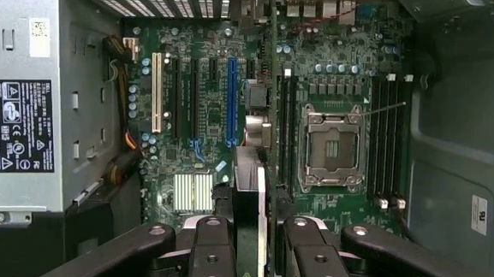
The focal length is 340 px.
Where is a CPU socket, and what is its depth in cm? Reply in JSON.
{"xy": [330, 156], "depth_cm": 38.4}
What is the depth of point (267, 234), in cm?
12.1
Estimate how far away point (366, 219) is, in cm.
39.4
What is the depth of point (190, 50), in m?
0.373
